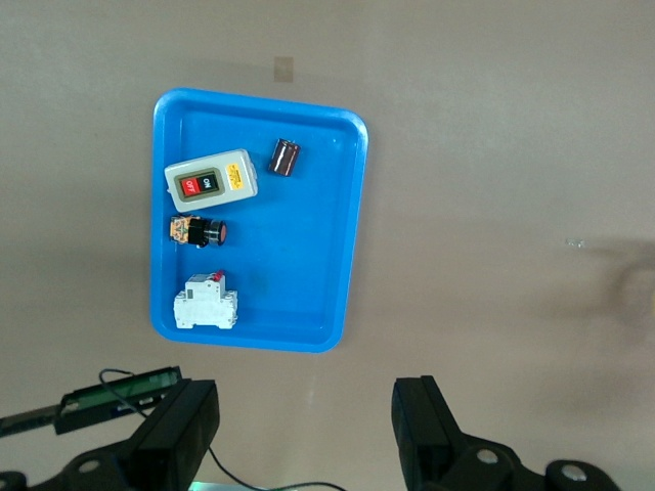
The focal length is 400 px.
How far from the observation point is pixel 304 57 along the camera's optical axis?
49.6 cm

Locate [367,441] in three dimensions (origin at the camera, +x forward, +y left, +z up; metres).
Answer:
(0.646, -0.061, -0.314)

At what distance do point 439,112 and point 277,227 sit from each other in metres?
0.266

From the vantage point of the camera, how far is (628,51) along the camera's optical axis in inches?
20.33

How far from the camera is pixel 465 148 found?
53.6 centimetres

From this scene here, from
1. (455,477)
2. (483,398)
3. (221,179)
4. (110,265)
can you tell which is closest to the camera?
(455,477)

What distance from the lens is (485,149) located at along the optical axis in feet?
1.765

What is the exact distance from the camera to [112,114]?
50.0 cm

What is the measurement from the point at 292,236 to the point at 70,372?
392 millimetres

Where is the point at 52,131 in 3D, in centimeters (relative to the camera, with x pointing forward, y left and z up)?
(50.1, 35.4, 15.1)

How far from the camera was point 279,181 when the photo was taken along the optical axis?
0.533 meters

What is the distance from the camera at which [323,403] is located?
62.3 centimetres

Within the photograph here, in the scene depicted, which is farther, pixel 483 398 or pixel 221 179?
pixel 483 398

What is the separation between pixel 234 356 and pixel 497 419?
440 millimetres

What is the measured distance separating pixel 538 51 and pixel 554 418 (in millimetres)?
568

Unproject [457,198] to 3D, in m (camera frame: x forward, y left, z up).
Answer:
(0.553, -0.178, 0.071)

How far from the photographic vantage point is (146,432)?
0.387ft

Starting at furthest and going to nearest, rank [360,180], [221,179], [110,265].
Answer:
1. [110,265]
2. [360,180]
3. [221,179]

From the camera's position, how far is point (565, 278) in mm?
593

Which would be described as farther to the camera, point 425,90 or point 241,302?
point 241,302

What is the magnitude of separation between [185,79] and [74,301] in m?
0.346

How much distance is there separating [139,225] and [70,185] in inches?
3.95

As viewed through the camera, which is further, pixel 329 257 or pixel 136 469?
pixel 329 257
